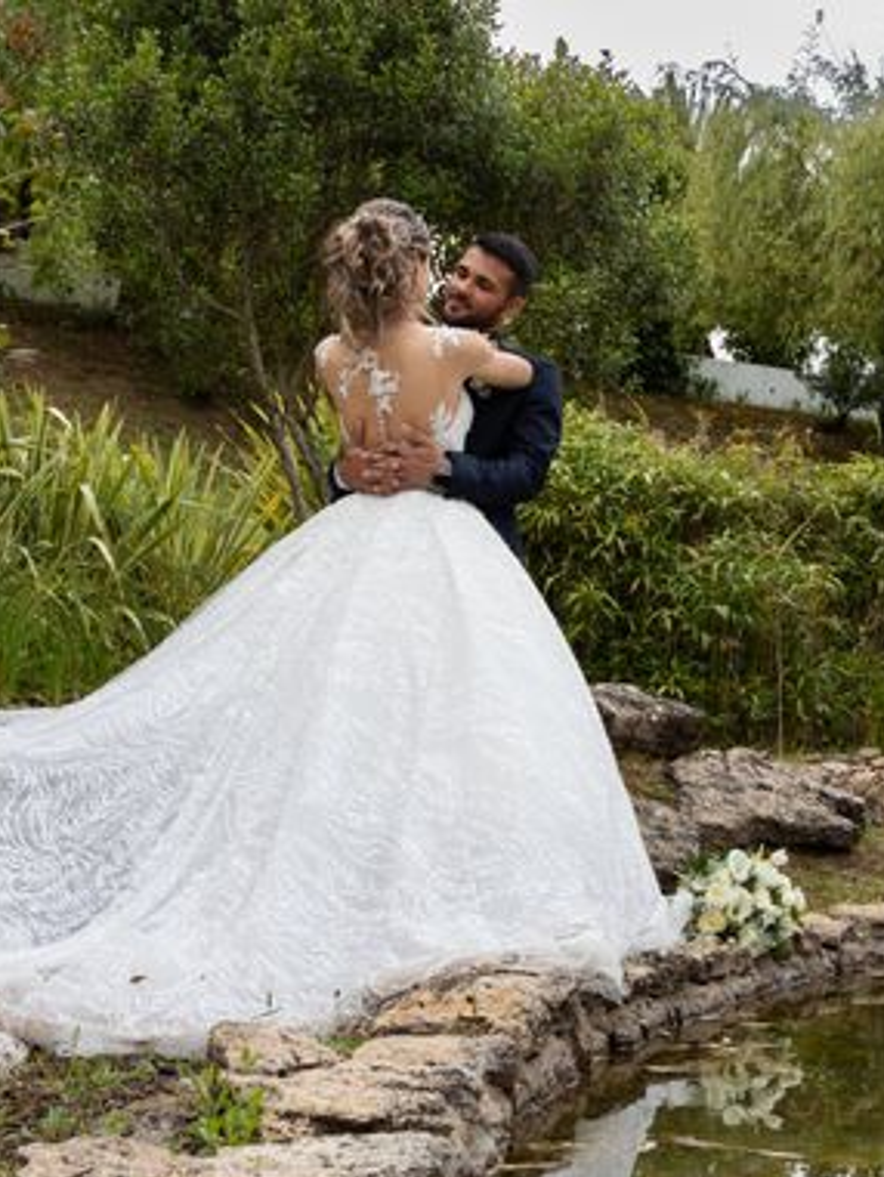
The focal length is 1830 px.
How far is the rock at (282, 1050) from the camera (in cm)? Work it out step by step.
Endpoints: (207, 1047), (340, 1053)
Real span ~ 26.8 cm
Span in pixels = sqrt((340 - 207)**2 + (1053 - 1047)**2) = 133 px
Depth = focal length * real span / span in pixels = 1830 * 26.8 / 133 = 368.8 cm
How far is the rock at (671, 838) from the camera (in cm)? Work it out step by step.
Endpoints: (635, 795), (667, 892)
Real span ~ 37.7 cm
Span in pixels = sqrt((667 - 635)**2 + (892 - 795)**2) = 102 px
Depth = focal length * real span / span in pixels = 1830 * 37.7 / 102 = 676.4 cm
